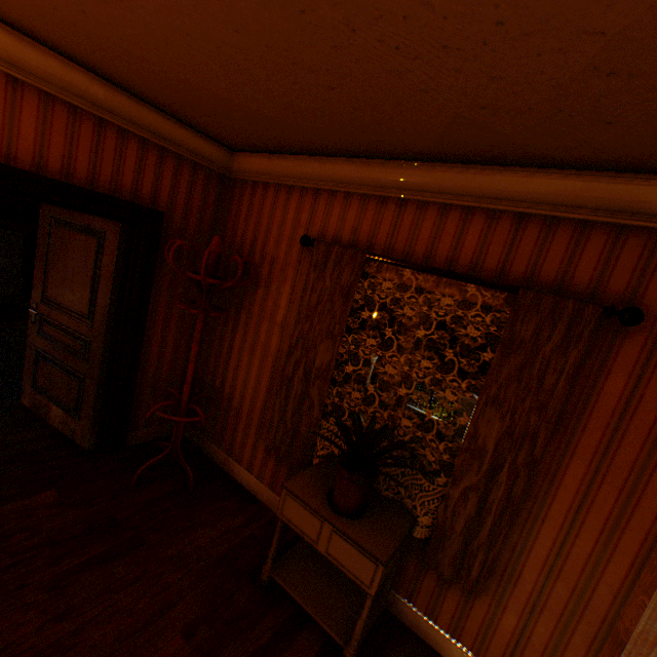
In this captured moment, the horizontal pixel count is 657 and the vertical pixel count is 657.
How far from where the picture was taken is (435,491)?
2973mm

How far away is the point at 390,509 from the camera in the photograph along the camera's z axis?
227cm

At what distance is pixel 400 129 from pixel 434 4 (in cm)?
88

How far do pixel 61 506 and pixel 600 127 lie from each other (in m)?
4.15

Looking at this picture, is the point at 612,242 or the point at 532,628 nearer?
the point at 612,242

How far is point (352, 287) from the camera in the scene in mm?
2527

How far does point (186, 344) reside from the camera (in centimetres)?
366

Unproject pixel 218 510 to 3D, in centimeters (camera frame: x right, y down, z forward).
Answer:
(-100, 165, 297)

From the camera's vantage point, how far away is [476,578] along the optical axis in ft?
6.82

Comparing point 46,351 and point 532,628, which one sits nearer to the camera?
point 532,628

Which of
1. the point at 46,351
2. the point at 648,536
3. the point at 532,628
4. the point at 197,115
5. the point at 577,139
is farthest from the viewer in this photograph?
the point at 46,351

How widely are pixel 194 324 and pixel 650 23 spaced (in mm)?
3734

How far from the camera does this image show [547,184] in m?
1.87

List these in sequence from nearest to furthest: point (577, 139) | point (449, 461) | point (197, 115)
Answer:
1. point (577, 139)
2. point (197, 115)
3. point (449, 461)

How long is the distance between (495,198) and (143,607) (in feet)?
11.1

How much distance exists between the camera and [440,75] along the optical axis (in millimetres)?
1328

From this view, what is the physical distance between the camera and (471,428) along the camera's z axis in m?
2.06

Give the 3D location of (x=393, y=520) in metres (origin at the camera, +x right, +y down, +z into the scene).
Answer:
(0.43, 1.27, 2.17)

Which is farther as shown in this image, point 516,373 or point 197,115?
point 197,115

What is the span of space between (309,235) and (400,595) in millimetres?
2939

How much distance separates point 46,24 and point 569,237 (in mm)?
3115

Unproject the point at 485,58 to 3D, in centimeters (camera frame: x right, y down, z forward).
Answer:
(56, -97, 117)

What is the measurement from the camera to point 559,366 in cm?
182
